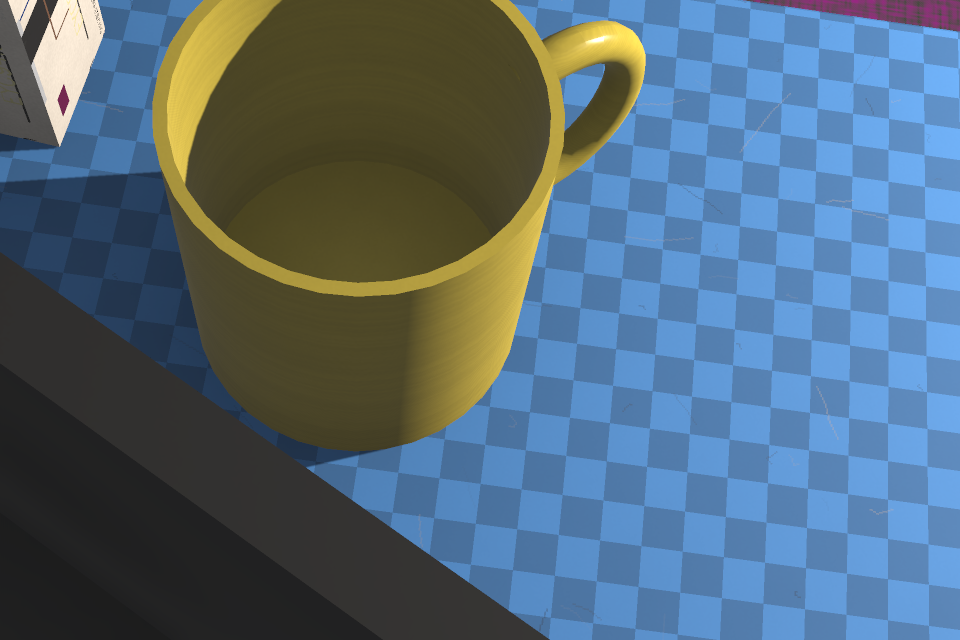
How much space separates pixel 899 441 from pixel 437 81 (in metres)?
0.154

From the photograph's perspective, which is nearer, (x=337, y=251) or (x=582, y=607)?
(x=582, y=607)

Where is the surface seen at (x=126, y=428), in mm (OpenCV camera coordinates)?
(-48, 15, 199)

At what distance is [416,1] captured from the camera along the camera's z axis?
33.8cm

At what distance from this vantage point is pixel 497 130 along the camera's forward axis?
0.360 metres

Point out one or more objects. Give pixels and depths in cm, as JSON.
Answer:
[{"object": "mug", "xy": [370, 196], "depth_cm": 40.4}]

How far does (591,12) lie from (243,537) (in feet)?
0.917

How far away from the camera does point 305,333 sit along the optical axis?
31.2 centimetres

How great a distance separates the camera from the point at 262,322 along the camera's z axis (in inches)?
12.40

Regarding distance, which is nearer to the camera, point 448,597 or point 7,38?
point 448,597

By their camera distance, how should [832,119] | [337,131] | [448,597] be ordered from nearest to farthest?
[448,597]
[337,131]
[832,119]

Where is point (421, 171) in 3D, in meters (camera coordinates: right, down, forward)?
(-0.016, -0.041, 0.406)

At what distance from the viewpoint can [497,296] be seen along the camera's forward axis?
32.3cm

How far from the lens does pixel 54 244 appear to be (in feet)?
1.296

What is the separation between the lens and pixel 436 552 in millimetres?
370

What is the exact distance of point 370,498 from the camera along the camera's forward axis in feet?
1.227

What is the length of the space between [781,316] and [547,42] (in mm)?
115

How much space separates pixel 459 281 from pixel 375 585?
113mm
